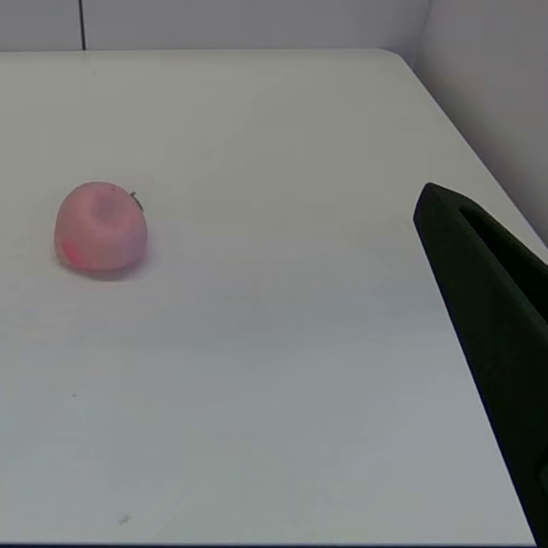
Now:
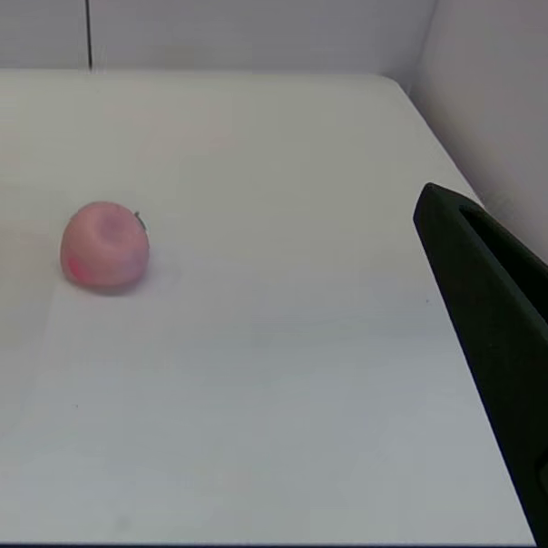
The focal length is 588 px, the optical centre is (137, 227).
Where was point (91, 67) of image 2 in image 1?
[84, 48]
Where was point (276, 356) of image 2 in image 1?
[281, 338]
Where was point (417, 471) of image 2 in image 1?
[433, 454]
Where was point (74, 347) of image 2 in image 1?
[71, 333]
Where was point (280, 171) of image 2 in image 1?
[281, 150]
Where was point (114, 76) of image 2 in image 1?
[108, 57]
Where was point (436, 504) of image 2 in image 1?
[454, 489]
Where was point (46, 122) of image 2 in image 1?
[39, 106]
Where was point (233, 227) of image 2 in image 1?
[234, 207]
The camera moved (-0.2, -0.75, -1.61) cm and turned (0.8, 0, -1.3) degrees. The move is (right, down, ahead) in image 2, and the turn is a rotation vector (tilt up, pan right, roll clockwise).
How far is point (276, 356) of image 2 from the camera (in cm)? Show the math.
In image 1: (281, 338)
Lens distortion: small
Corrected for the turn = (281, 338) rotated by (-0.8, 0, 1.3) degrees = (279, 350)
Disparity in y = 350 - 356 = -6 px, too small to triangulate
Estimated depth ~ 36.1 cm
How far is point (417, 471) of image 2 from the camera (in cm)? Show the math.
In image 1: (433, 454)
Lens distortion: small
Corrected for the turn = (433, 454) rotated by (-0.8, 0, 1.3) degrees = (429, 470)
Disparity in x = 429 - 417 = 12 px
Pixels from centre = 429 - 137 = 292 px
Depth = (focal length * move right - pixels from centre * move ahead) / disparity = (588 * (-0.2) - 292 * (-1.61)) / 12 = (-117.6 - (-470.12)) / 12 = 352.52 / 12 = 29.4 cm
